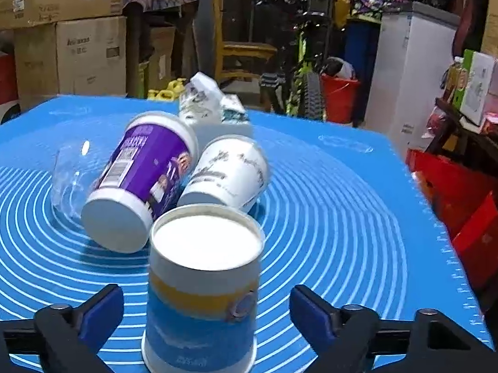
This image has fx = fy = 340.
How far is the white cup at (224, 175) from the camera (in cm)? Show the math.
Real span ~ 5.9 cm
Edges: (198, 163), (260, 193)
Apparent span = sqrt((260 - 198)**2 + (193 - 163)**2) = 69 px
Depth = focal length * real span / apparent span = 340 * 5.9 / 69 = 29.1 cm
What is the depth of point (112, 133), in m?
0.483
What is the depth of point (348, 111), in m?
2.004
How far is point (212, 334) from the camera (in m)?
0.147
